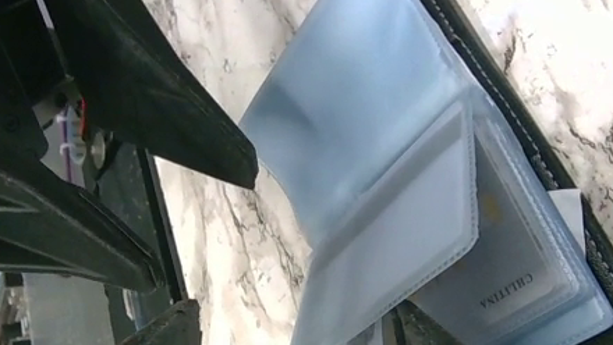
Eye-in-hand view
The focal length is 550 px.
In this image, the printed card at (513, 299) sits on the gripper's right.
